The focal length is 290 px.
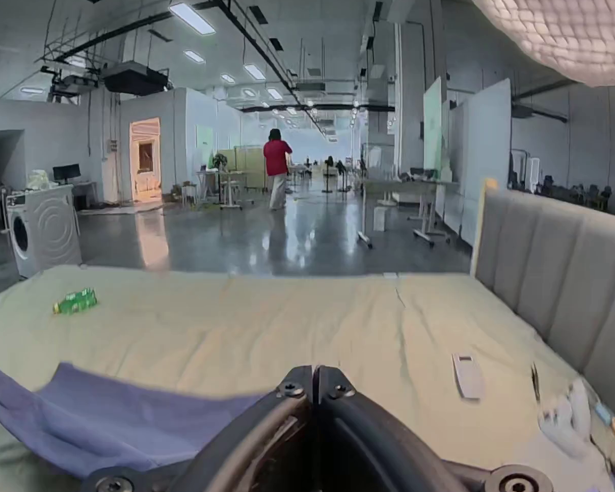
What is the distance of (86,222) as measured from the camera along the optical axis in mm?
4784

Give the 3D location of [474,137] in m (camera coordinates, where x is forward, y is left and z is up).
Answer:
(2.784, -1.891, 1.243)

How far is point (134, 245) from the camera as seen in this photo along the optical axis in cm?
328.8

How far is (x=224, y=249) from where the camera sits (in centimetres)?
307.6

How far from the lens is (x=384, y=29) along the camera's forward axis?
554.3 cm

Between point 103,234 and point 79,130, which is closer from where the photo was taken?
point 103,234

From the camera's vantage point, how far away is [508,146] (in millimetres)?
2063

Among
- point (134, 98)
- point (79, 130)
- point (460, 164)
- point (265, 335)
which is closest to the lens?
point (265, 335)

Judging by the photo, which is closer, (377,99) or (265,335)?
(265,335)

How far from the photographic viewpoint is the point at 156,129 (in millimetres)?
6617

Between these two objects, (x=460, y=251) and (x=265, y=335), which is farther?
(x=460, y=251)

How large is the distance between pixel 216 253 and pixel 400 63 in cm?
528.9

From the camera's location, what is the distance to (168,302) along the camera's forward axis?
80.2 centimetres

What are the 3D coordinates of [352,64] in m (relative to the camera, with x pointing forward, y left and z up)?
(6.966, -1.208, 5.048)

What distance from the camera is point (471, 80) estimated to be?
229.92 inches

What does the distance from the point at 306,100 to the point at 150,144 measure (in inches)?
173.88

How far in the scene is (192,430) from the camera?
1.215 feet

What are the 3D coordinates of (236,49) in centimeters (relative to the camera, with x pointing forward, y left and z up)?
(633.8, 191.1, 514.3)

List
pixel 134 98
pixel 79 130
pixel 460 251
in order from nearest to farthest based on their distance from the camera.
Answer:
pixel 460 251
pixel 79 130
pixel 134 98

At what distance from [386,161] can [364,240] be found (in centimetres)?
432.7

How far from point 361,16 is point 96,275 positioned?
7.659 m

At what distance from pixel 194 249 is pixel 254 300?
2512 millimetres

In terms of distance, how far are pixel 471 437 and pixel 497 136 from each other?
281.9 cm
